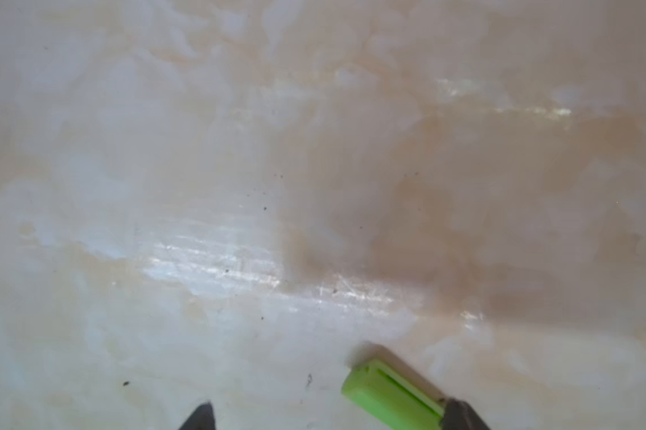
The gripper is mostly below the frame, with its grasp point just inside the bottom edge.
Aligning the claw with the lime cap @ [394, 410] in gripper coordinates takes 21 millimeters right and 20 millimeters down.
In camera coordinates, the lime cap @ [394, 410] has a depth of 120 millimeters.
